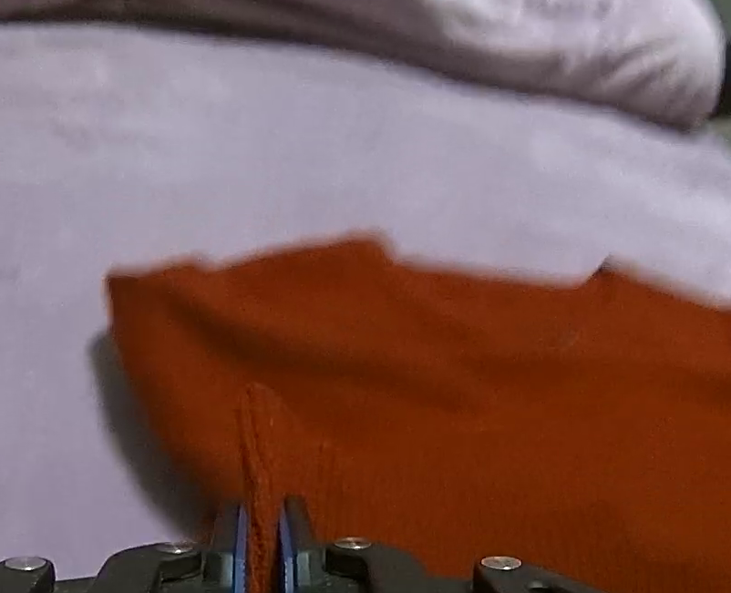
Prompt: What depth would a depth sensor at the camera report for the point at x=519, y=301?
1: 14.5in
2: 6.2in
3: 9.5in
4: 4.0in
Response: 1

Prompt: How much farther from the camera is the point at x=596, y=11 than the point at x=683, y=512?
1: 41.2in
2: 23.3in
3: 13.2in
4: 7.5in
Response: 2

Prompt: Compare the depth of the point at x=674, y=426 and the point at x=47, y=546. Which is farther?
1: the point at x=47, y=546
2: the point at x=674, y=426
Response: 2

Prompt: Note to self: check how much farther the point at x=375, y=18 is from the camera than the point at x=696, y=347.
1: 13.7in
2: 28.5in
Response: 1

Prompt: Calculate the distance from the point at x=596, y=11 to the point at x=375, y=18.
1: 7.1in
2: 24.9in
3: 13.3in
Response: 3

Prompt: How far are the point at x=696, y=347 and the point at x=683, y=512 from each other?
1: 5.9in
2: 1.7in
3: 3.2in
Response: 1

